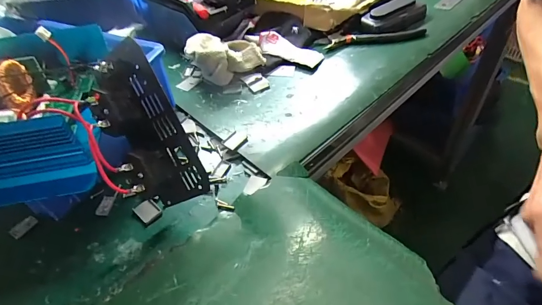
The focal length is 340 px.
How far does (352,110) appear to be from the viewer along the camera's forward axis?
0.384m

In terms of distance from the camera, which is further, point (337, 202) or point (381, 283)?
point (337, 202)

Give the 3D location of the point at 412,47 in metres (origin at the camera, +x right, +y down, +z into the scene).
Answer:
(0.191, -0.142, 0.456)

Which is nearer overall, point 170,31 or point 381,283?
point 381,283

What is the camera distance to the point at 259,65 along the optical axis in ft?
1.450

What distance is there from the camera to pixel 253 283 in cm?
25.9

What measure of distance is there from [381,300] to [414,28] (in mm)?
390

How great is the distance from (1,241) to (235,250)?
212 mm

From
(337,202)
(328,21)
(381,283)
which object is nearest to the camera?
(381,283)

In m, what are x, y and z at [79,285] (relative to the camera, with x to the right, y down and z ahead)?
(-0.152, 0.106, 0.268)

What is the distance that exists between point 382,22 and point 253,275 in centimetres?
38.7

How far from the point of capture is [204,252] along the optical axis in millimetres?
280

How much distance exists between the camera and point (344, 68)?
43.5 cm

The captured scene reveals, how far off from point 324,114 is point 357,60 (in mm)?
116

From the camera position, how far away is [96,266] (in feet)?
0.915

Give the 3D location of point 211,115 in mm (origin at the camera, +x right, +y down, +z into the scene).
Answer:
(-69, -43, 390)

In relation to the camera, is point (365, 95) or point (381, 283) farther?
point (365, 95)

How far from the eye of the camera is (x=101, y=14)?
0.512m

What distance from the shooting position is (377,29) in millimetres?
473

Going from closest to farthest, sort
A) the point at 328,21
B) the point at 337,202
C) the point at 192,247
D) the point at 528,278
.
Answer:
the point at 192,247, the point at 337,202, the point at 528,278, the point at 328,21

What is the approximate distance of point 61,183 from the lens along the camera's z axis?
0.803 ft

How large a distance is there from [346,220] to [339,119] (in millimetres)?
128

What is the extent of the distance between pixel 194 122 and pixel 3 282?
0.223 meters
